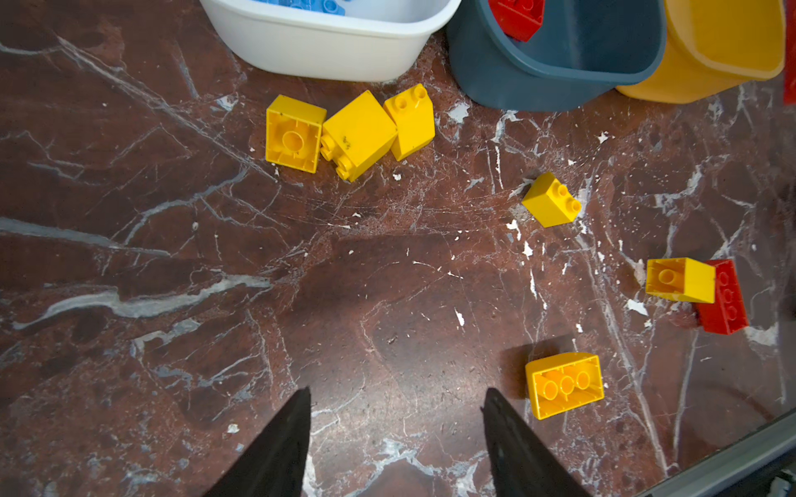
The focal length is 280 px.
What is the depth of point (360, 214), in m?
0.203
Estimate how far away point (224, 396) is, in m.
0.171
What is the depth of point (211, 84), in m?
0.183
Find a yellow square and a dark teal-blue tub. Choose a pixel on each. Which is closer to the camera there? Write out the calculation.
Yellow square: at (294, 119), depth ≈ 16.6 cm
Dark teal-blue tub: at (595, 47), depth ≈ 25.3 cm
Depths: 16.6 < 25.3
Closer to the camera: yellow square
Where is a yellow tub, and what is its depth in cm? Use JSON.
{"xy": [725, 37], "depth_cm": 29.1}
